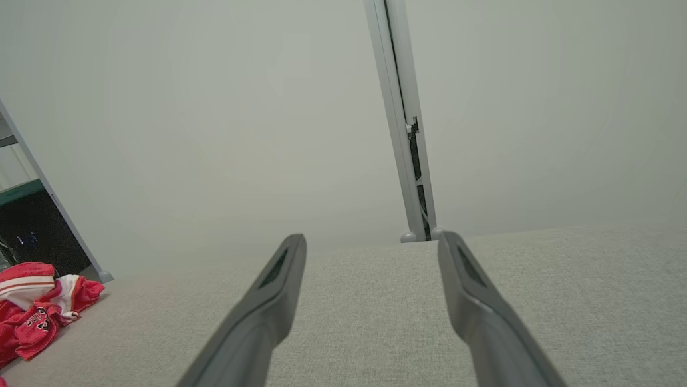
Input: Tell me the distance between the camera and pixel (567,86).
A) 244.4 cm
B) 116.6 cm
C) 55.6 cm
D) 26.6 cm
Output: C)
Input: Tell me the distance between the camera and pixel (481,70).
A) 58.8 cm
B) 32.0 cm
Output: A)
Input: Tell me the distance between the camera and pixel (100,188).
A) 24.2 cm
B) 90.7 cm
C) 46.8 cm
D) 12.5 cm
Output: B)
